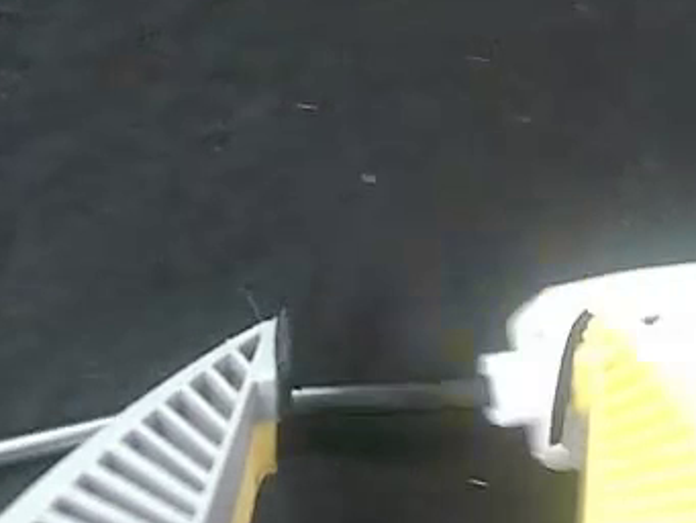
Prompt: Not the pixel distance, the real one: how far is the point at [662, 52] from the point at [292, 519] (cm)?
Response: That's roughly 11.9 centimetres.

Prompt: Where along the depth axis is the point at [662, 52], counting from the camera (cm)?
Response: I'd say 18.9 centimetres.

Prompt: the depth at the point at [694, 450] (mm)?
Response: It's 99 millimetres away.

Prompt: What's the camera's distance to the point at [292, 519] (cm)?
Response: About 14.8 centimetres from the camera.

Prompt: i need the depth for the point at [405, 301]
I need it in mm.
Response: The depth is 163 millimetres.

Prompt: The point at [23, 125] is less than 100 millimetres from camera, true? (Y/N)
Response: N

